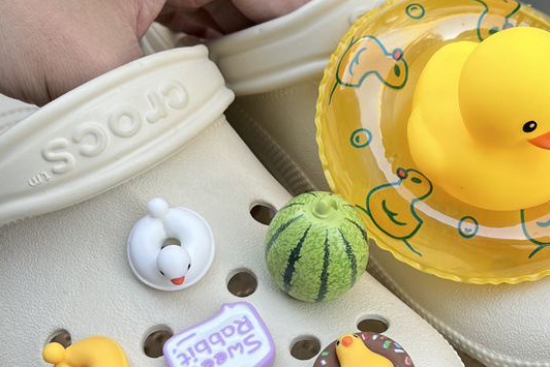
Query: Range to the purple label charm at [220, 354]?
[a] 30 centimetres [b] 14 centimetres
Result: a
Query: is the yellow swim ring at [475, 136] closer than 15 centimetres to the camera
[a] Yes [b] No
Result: b
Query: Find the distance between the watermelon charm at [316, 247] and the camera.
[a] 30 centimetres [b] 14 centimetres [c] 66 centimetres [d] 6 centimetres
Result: a
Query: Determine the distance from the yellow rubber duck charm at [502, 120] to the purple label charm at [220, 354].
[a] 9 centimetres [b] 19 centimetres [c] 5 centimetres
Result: a
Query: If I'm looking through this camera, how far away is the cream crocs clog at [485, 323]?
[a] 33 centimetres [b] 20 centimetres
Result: a
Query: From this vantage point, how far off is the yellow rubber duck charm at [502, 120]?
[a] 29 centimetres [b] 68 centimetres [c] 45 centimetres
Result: a
